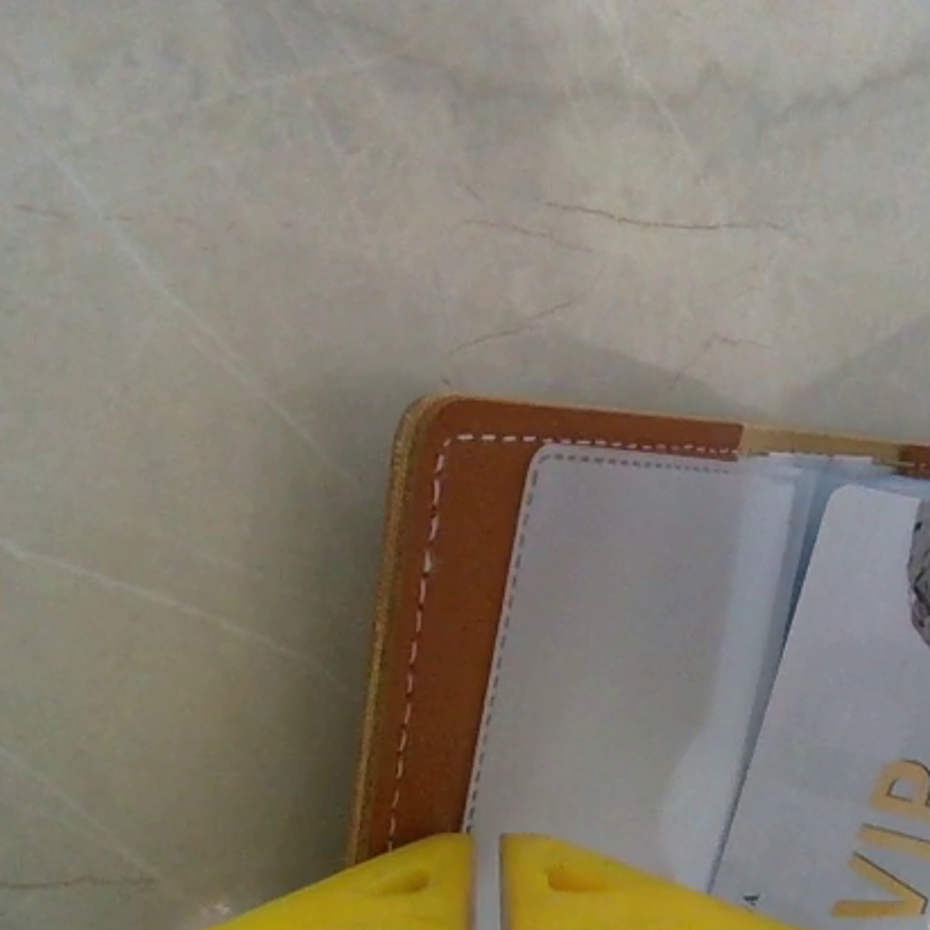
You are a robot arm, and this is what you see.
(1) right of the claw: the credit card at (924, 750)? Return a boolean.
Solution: True
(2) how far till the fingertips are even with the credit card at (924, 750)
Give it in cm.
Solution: 2.8cm.
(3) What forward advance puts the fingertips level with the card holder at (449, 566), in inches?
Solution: 0.2in.
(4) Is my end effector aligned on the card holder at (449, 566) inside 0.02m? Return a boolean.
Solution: False
